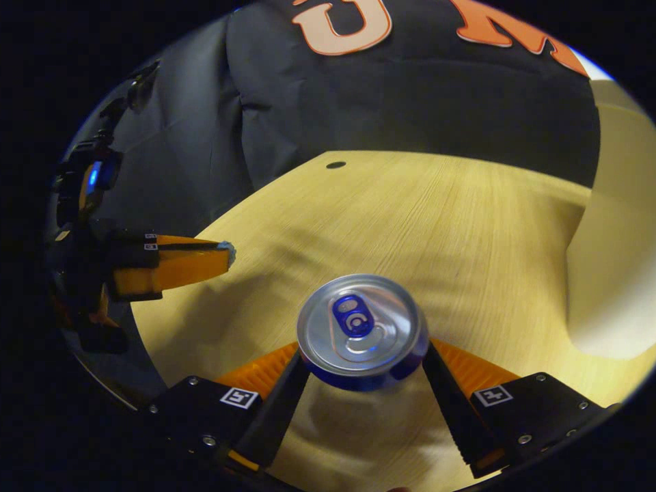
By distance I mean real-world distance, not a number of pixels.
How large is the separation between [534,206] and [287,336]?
44.8cm

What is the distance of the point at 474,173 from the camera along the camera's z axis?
0.38 meters

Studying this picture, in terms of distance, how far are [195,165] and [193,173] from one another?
1.50 inches

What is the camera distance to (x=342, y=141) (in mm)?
669

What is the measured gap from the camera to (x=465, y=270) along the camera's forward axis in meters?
0.21

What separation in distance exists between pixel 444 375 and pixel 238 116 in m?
0.91

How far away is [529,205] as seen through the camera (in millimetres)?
258

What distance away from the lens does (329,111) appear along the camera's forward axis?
0.58m

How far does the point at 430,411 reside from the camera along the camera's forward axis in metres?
0.11

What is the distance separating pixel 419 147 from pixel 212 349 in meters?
0.69

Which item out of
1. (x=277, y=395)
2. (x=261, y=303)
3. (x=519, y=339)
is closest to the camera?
(x=277, y=395)

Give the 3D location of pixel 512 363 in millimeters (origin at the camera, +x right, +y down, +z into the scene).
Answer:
(156, 119, 112)

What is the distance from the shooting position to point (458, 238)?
24.9 cm

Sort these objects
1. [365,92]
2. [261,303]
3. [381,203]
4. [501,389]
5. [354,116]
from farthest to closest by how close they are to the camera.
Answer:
[354,116], [365,92], [381,203], [261,303], [501,389]

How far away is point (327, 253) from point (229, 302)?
15.5cm

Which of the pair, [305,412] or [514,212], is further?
[514,212]

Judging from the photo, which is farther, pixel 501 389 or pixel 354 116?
pixel 354 116

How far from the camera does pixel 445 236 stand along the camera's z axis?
260mm

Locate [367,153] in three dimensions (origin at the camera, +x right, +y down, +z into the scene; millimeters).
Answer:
(109, -321, 606)

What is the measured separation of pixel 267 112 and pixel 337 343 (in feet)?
2.68

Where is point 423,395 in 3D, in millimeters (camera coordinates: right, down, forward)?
(70, 137, 124)

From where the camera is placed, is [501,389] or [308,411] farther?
[308,411]

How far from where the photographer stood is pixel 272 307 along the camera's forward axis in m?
0.24
